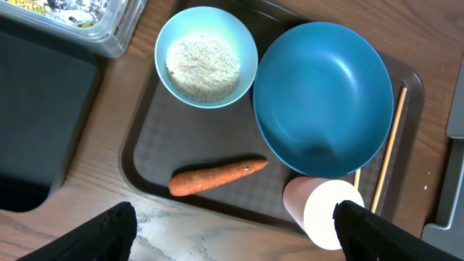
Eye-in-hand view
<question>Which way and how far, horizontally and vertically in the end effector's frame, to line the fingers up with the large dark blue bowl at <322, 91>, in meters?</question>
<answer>0.133 meters to the right, then 0.029 meters down</answer>
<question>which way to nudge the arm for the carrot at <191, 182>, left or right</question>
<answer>Left</answer>
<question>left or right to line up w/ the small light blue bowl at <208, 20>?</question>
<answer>Left</answer>
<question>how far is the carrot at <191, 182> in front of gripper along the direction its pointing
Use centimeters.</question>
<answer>About 15.6 centimeters</answer>
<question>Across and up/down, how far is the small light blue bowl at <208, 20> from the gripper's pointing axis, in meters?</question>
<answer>0.031 meters to the left, then 0.067 meters up</answer>
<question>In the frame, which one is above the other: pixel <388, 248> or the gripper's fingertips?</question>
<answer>The gripper's fingertips</answer>
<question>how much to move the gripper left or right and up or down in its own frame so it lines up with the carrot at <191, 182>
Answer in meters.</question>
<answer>0.051 meters to the left, then 0.107 meters down</answer>
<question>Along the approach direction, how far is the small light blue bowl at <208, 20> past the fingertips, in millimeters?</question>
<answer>About 248 millimeters</answer>
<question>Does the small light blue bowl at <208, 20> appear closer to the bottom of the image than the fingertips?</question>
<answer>No</answer>
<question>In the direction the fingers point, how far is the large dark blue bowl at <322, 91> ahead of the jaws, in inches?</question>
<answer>About 10.6 inches</answer>
